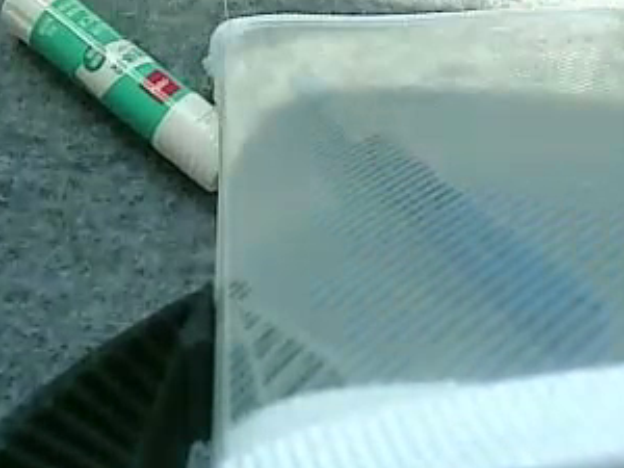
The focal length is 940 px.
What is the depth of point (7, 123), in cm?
27.9
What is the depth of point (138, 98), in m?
0.260
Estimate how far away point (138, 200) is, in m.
0.272
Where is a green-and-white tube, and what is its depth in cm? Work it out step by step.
Pixel: (111, 75)
Edges: (102, 103), (143, 50)
Apparent span = sqrt((143 - 102)**2 + (103 - 50)**2) = 67 px
Physical span ~ 1.9 cm
Depth = focal length * physical span / apparent span = 940 * 1.9 / 67 = 26.7 cm
